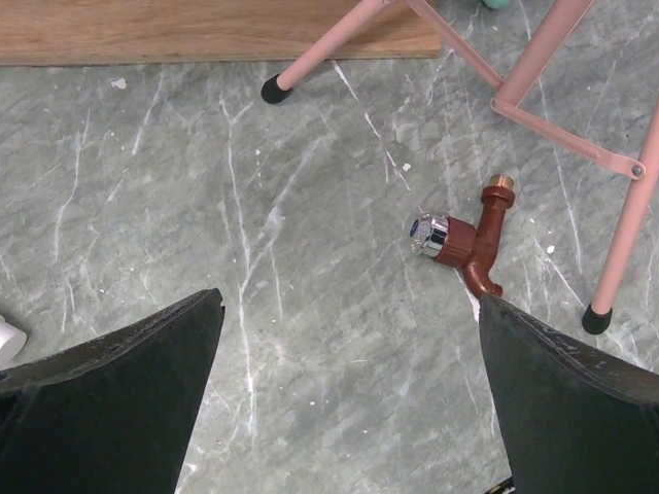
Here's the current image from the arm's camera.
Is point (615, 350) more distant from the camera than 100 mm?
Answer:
yep
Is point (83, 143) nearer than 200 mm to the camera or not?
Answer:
nope
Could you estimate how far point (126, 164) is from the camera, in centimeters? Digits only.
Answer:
38.2
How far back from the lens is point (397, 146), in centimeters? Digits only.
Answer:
38.9
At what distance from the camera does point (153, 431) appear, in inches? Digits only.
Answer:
4.2
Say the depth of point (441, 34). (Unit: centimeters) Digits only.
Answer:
40.0
